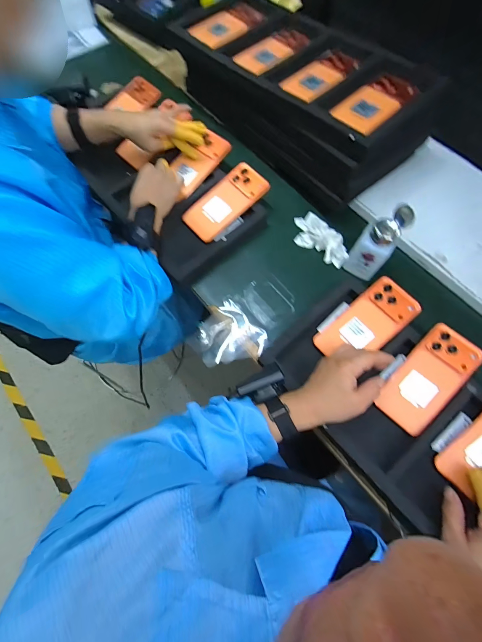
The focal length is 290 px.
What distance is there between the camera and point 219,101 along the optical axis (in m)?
0.622

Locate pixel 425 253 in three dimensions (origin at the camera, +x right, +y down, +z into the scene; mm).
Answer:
(330, -120, 560)

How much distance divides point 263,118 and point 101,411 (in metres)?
1.085

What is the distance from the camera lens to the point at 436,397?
0.457 m

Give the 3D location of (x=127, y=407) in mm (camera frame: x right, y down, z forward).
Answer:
(-460, 350, 1133)

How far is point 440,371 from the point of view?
0.462 meters

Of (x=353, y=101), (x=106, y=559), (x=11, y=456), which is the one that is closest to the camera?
(x=106, y=559)

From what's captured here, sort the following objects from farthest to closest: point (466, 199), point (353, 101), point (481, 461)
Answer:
point (466, 199)
point (353, 101)
point (481, 461)

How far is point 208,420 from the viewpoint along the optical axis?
369mm

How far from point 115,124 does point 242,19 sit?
14.11 inches

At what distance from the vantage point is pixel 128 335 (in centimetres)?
39.6

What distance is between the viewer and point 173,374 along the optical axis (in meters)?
1.198

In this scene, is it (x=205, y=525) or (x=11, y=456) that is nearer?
(x=205, y=525)

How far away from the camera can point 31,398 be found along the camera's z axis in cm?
110.4

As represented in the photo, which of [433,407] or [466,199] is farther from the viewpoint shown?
[466,199]

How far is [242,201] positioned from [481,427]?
1.725ft

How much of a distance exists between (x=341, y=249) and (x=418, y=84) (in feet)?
0.917

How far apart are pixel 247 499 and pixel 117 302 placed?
10.63 inches

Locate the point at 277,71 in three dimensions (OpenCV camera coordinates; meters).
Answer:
(0.063, -0.453, 0.561)

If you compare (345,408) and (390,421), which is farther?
(390,421)

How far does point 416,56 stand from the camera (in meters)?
1.028

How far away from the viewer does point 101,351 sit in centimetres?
64.7

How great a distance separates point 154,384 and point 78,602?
1.075 m
